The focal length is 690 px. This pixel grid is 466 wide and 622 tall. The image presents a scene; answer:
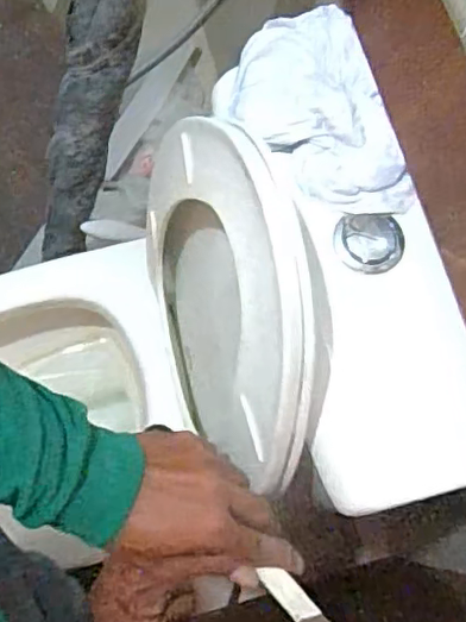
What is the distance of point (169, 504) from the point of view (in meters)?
0.465

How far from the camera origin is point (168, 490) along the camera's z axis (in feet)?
1.534

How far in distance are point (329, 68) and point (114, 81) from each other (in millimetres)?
243

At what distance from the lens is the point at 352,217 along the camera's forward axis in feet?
1.753

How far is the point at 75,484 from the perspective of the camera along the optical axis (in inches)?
17.45

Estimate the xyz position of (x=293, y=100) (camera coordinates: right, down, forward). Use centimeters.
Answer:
(4.9, -17.1, 53.9)

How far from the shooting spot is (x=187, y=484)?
473 millimetres

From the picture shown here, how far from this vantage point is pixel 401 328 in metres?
0.532

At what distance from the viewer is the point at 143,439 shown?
19.94 inches

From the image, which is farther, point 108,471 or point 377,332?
point 377,332

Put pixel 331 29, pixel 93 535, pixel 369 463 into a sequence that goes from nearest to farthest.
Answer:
pixel 93 535 → pixel 369 463 → pixel 331 29

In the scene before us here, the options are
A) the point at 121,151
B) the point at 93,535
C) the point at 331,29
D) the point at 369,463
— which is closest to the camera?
the point at 93,535

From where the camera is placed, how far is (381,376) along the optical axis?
0.530 meters

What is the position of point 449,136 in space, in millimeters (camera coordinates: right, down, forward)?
(157, -127, 485)

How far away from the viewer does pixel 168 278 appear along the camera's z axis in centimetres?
85.3

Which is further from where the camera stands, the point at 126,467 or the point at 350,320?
the point at 350,320

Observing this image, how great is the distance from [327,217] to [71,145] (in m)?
0.391

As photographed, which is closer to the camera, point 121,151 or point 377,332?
point 377,332

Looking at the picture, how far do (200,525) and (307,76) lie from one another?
34.7 centimetres

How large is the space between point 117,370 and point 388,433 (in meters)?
0.630

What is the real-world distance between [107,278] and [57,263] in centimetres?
7.0

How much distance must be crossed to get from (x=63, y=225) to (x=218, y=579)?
0.599m

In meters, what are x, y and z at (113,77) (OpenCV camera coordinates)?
(-0.122, -0.238, 0.675)
